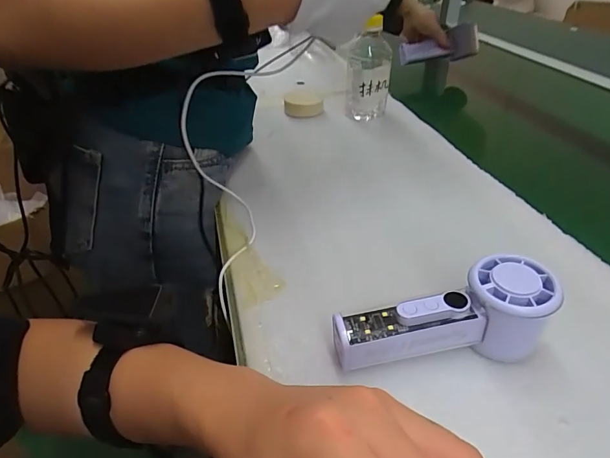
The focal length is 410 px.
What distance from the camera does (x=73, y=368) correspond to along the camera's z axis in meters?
0.295

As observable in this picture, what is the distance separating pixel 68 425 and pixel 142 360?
0.090m

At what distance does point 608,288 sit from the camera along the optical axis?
1.158 feet

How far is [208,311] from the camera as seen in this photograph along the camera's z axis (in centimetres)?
53.0

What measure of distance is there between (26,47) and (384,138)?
18.73 inches

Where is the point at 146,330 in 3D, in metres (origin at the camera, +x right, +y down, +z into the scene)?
(-0.110, 0.070, 0.281)

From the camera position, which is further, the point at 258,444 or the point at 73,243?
the point at 73,243

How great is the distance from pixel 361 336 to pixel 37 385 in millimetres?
236

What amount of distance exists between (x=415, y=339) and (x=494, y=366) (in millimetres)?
66

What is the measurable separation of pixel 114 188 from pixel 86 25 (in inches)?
6.59

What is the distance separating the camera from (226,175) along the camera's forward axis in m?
0.485

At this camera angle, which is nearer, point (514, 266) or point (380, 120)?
point (514, 266)

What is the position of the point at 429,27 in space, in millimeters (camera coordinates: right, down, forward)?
(233, -379, 776)

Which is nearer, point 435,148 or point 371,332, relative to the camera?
point 371,332

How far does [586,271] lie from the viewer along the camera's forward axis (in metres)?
0.374

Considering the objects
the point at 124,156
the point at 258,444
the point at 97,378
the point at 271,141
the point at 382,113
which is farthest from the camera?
the point at 382,113

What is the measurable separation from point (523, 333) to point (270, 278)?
20.1 cm

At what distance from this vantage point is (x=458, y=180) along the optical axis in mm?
543

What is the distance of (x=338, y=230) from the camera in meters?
0.588

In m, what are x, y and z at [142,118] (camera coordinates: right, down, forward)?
(-0.165, -0.111, 0.413)

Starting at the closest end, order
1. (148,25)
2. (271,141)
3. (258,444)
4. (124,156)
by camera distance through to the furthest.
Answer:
(258,444) → (148,25) → (124,156) → (271,141)

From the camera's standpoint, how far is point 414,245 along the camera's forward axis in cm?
57.7

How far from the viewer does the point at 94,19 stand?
0.303 meters
